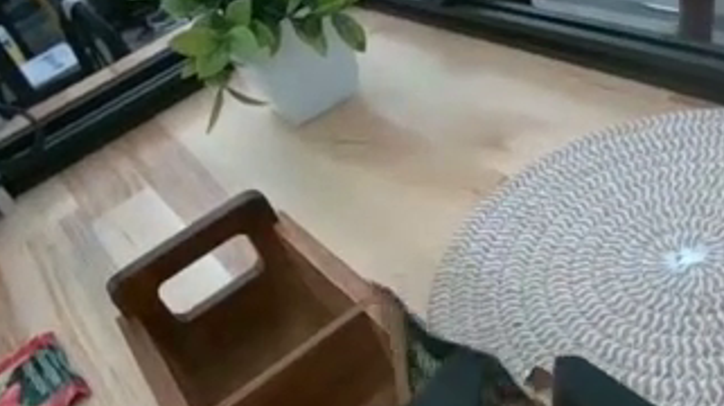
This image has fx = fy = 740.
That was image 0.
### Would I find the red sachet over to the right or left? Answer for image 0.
Left

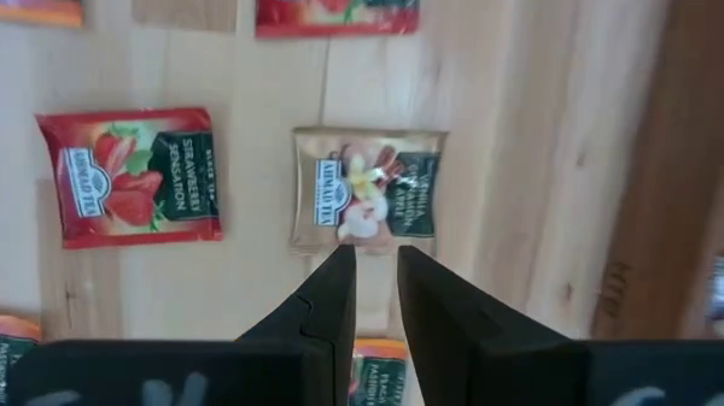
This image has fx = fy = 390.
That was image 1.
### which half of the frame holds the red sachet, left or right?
Left

